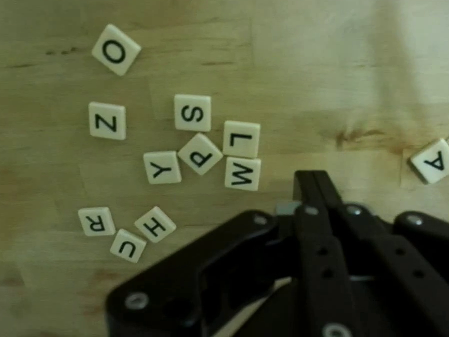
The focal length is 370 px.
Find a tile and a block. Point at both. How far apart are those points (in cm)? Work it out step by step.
Tile: at (201, 155), depth ≈ 19.9 cm
Block: at (117, 50), depth ≈ 18.0 cm
Offset across the image ≈ 6.5 cm
Depth offset = 19.9 − 18.0 = 1.9 cm
Distance = √(offset across the image² + depth offset²) = √(6.5² + 1.9²) = 6.8 cm
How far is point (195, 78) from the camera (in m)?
0.186
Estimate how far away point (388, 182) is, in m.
0.200
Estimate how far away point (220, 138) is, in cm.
19.7
